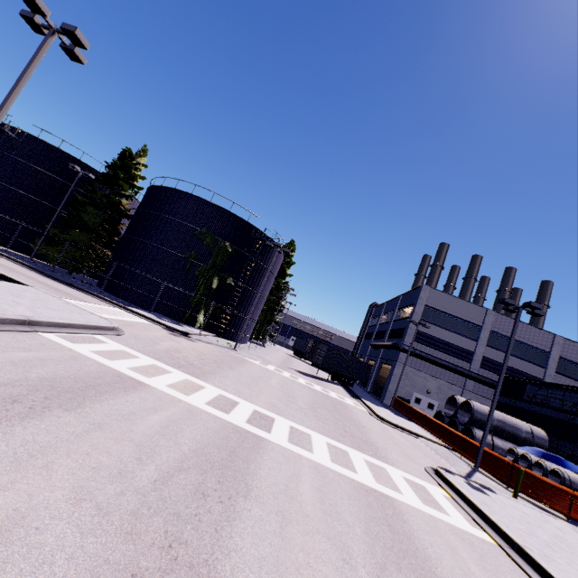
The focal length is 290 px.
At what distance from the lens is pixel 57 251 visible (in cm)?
2864

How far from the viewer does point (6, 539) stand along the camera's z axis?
2.86 metres

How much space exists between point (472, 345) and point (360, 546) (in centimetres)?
3582

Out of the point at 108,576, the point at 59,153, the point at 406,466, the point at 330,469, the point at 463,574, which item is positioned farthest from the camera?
the point at 59,153

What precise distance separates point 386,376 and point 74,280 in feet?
118

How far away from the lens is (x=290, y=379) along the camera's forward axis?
72.3 ft

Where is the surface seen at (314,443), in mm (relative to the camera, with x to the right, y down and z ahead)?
(853, 5133, 9578)

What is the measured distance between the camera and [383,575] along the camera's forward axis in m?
4.60

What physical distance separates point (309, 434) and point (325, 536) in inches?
214

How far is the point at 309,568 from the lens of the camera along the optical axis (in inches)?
162

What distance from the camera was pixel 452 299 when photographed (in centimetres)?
3541

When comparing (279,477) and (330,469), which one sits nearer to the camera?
(279,477)

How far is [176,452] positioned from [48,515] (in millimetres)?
2489

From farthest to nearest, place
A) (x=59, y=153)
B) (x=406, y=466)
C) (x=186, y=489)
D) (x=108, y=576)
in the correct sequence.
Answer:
(x=59, y=153) > (x=406, y=466) > (x=186, y=489) > (x=108, y=576)

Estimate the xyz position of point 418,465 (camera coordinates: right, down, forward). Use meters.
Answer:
(5.57, 7.59, 12.42)

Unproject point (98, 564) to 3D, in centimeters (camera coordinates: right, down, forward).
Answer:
(-196, 285, 298)

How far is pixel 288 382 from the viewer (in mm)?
20344

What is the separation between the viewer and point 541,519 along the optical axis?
35.6ft

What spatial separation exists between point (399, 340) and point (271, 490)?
34363 mm

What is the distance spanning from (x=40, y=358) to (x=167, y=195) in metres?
25.8

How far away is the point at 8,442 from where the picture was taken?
4.12m

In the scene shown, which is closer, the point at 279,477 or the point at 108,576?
the point at 108,576

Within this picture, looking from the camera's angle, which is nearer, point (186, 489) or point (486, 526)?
point (186, 489)
